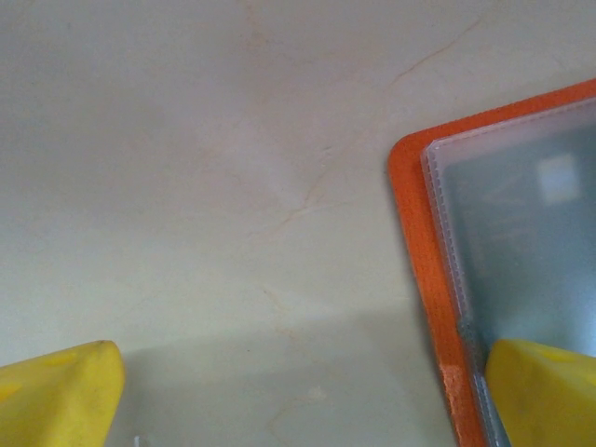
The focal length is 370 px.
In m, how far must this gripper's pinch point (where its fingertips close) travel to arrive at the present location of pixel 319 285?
0.019

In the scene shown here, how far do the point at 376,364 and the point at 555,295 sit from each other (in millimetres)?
49

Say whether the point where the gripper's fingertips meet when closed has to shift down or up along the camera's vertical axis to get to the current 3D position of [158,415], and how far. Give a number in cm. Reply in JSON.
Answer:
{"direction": "down", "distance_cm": 2.3}

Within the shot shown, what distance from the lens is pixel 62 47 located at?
10.1cm

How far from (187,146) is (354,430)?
0.092 metres

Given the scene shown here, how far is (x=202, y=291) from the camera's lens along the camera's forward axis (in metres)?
0.103

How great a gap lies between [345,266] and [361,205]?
1.7 cm

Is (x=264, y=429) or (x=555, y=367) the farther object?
(x=264, y=429)

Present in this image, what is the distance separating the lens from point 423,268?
9.6cm

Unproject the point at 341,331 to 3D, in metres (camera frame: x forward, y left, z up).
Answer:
(0.101, -0.012, -0.030)

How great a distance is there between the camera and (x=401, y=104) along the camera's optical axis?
0.308 feet

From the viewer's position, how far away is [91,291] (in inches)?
4.20

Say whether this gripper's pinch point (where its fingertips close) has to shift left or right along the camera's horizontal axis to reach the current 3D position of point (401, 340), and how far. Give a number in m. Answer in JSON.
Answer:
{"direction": "right", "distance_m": 0.027}

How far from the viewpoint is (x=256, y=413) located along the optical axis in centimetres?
10.5

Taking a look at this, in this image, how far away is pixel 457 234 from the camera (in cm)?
9.5

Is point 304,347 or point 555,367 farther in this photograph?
point 304,347

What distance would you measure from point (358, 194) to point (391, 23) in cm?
4.4

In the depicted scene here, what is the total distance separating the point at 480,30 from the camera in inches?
3.57

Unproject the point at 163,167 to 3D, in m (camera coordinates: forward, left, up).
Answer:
(0.101, 0.037, 0.015)

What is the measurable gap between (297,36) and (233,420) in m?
0.108

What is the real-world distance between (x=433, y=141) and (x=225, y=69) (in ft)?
0.190

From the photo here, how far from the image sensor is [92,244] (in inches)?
4.15

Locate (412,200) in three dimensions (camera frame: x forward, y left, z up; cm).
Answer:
(9.5, -2.9, 0.6)

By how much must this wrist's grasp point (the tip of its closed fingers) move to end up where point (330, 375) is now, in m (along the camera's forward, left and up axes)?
(0.008, -0.007, -0.008)
